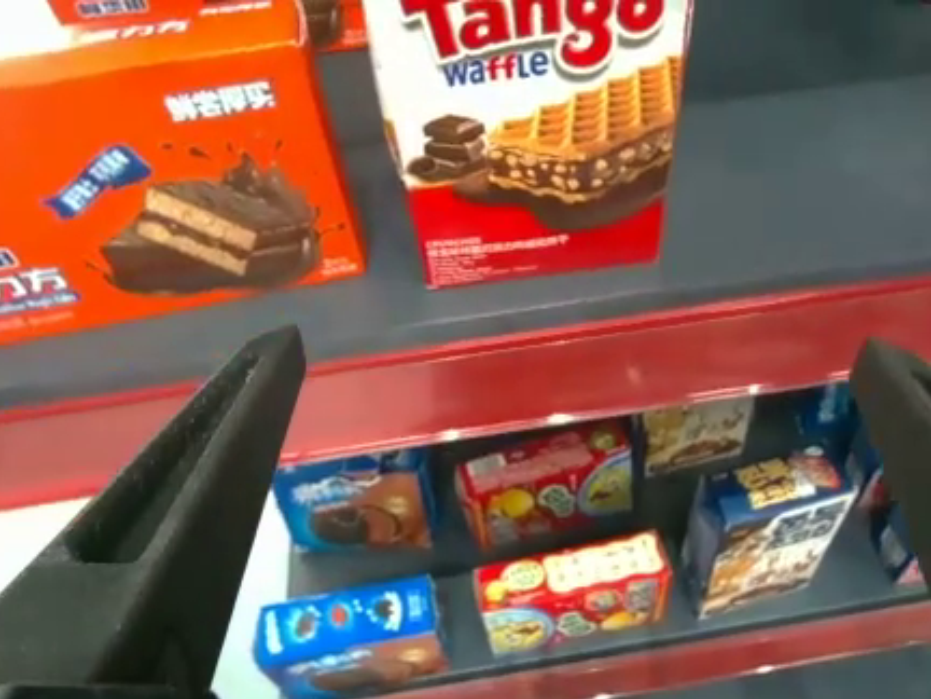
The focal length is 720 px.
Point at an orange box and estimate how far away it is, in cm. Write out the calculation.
Location: (557, 596)
Opposite edges: (481, 613), (671, 572)
Size in pixels = sqrt((671 - 481)^2 + (613 - 572)^2) = 194 px
Physical size ≈ 14.6 cm
Depth = focal length * physical size / size in pixels = 720 * 14.6 / 194 = 54.2 cm
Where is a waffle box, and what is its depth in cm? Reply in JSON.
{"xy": [529, 87], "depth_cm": 22.7}
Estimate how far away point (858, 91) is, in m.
0.379
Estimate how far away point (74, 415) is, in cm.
27.0
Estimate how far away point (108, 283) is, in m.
0.271
